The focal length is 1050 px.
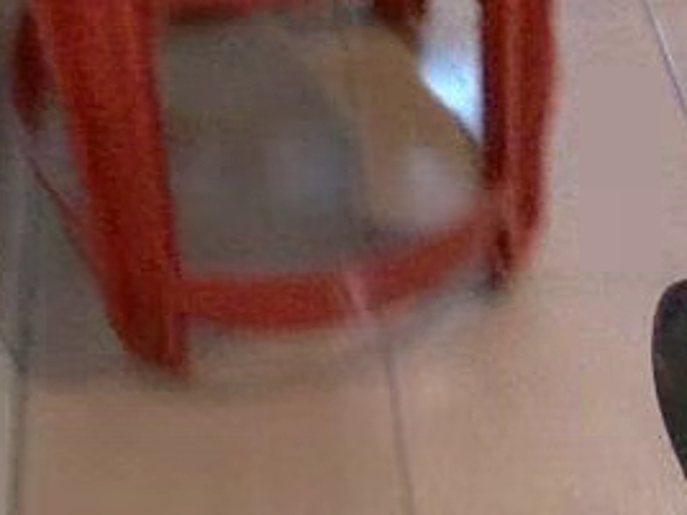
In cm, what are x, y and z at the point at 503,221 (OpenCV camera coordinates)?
(11.7, -2.7, 78.5)

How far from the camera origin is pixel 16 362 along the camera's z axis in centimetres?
83.3

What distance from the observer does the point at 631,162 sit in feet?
2.926

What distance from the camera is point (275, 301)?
76.5cm

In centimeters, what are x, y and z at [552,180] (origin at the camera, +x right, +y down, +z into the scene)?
(17.2, -6.4, 88.7)

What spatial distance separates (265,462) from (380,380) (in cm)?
10.9

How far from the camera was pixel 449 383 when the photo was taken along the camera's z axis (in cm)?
82.1

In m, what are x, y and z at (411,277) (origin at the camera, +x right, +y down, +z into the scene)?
(0.049, 0.015, 0.774)

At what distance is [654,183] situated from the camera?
883 mm

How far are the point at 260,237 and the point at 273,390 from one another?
13.1 cm

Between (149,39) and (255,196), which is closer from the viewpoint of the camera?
(149,39)

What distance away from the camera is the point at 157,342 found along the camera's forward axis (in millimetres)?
803

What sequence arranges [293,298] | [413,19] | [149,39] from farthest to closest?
1. [413,19]
2. [293,298]
3. [149,39]

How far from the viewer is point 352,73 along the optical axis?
941 mm

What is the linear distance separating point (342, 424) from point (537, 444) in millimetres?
145

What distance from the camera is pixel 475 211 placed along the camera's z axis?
76.2 cm

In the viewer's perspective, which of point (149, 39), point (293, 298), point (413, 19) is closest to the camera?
point (149, 39)

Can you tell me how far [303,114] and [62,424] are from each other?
335mm

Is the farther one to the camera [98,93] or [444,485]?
[444,485]

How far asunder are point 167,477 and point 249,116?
0.323 m

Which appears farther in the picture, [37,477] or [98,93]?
[37,477]

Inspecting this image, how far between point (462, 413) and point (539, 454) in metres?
0.063

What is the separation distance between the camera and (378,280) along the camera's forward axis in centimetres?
76.5
